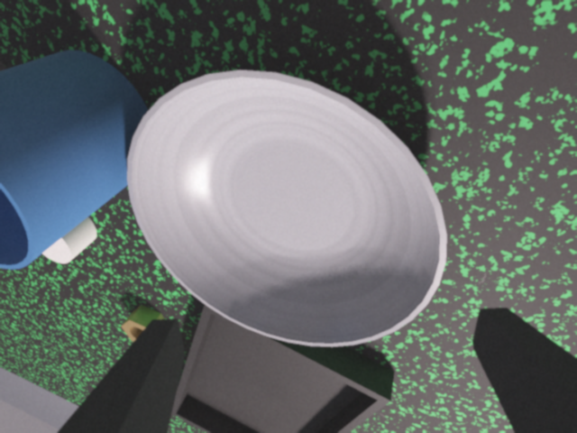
Prompt: In this picture, how far from the camera is the mug at (60, 148)? Round it.
Response: 0.19 meters

Prompt: What depth does the camera see the bowl at (287, 208) at? Round it.
Response: 0.25 meters

Prompt: which one is more distant the nut at (140, 321) or pixel (444, 116)
Response: The nut at (140, 321)

Prompt: Would you say the tray at (275, 383) sits under 0.3 meters away from the camera? Reply YES or NO.
Response: NO

